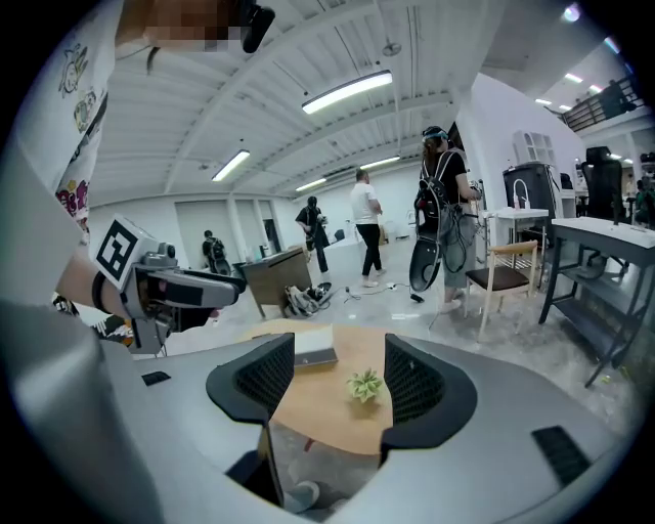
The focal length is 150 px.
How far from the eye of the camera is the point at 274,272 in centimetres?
173.0

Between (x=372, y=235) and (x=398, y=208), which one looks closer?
(x=372, y=235)

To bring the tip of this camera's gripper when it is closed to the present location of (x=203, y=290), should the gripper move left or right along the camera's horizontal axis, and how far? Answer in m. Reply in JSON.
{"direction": "left", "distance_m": 0.124}

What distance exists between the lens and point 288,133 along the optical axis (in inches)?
92.46

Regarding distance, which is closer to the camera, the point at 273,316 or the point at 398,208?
the point at 273,316

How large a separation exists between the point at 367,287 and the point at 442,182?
1.617 metres

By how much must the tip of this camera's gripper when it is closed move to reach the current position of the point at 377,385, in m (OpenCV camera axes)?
(0.119, 0.278, 0.232)

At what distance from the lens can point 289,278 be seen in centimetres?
195.6

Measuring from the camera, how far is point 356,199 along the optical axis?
2.091 m

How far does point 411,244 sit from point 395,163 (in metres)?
2.695

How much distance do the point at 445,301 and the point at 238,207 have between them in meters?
5.523

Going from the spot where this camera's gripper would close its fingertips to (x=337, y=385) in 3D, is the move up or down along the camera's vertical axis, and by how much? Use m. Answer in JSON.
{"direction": "down", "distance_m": 0.353}

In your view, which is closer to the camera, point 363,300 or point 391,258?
point 363,300

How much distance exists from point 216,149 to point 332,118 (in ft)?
7.152

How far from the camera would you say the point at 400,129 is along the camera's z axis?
271.5 cm

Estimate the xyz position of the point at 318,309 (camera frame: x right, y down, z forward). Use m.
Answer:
(-0.200, 0.604, 1.863)

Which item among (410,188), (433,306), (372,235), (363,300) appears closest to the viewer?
(433,306)

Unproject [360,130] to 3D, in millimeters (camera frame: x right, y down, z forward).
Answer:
(555, -2820, 2721)

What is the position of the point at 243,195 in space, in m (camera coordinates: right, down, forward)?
(-2.949, -2.093, 4.314)

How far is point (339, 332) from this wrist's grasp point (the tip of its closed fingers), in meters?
0.655

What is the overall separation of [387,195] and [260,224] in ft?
14.526

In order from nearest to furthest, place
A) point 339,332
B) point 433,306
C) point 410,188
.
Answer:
point 339,332 < point 433,306 < point 410,188

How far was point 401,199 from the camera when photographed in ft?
15.706

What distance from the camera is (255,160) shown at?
293.5 centimetres

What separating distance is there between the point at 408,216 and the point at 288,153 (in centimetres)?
415.6

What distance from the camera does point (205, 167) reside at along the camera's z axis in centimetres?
200.4

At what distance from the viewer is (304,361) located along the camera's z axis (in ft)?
1.681
